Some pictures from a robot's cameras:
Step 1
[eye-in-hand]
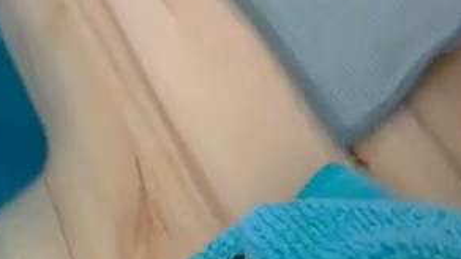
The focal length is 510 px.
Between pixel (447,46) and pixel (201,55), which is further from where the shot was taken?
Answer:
Pixel (201,55) is deeper.
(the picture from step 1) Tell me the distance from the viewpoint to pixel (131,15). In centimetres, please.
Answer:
Looks like 24.5 cm.
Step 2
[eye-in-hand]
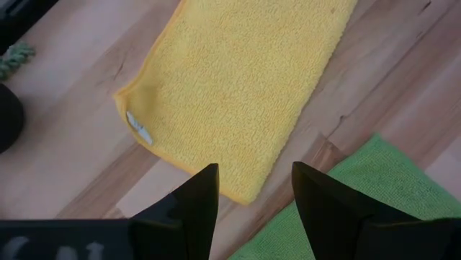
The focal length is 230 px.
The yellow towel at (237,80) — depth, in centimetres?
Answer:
Depth: 22.5 cm.
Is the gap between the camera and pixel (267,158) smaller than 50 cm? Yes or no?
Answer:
Yes
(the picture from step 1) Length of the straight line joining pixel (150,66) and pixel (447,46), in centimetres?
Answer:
Approximately 12.2 cm.
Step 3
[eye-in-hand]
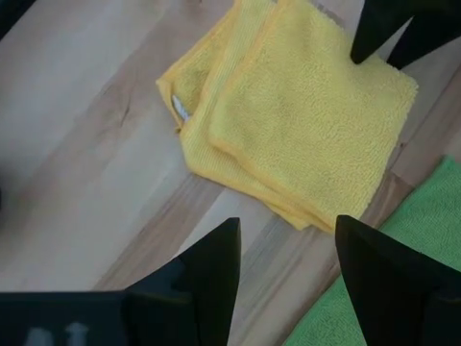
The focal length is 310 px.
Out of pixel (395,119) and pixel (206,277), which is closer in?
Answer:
Pixel (206,277).
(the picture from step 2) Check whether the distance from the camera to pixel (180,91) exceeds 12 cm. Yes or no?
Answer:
Yes
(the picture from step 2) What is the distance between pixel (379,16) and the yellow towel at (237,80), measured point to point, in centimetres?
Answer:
Around 14.8 cm.
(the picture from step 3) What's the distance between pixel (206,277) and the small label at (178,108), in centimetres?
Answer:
Best guess: 21.2 cm.
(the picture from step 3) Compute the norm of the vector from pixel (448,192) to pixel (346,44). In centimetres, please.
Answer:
They're about 14.4 cm apart.
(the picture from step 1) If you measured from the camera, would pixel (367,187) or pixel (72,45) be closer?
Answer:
Closer: pixel (367,187)
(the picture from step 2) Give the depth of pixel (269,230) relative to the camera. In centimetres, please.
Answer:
Roughly 20.1 cm from the viewpoint.
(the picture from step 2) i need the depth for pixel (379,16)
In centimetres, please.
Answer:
About 22.1 cm.
